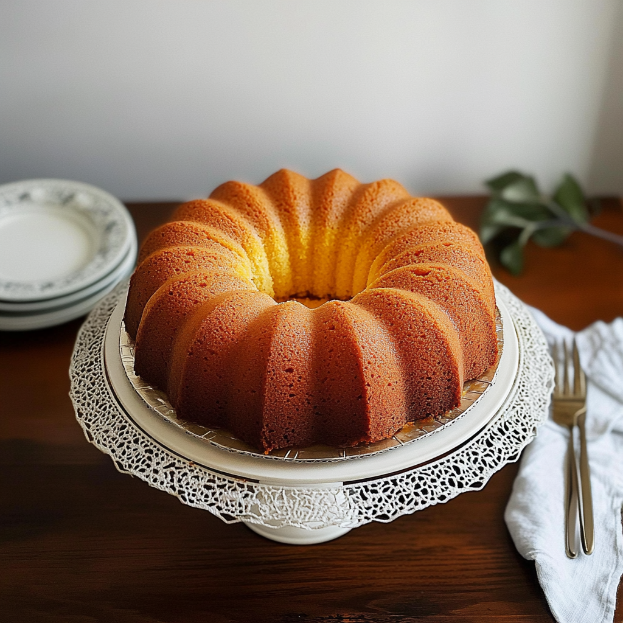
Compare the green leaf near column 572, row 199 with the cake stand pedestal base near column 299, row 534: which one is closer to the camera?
the cake stand pedestal base
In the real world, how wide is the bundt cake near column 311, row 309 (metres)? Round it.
around 0.24 m
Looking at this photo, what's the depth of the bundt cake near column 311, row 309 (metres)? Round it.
around 0.70 m
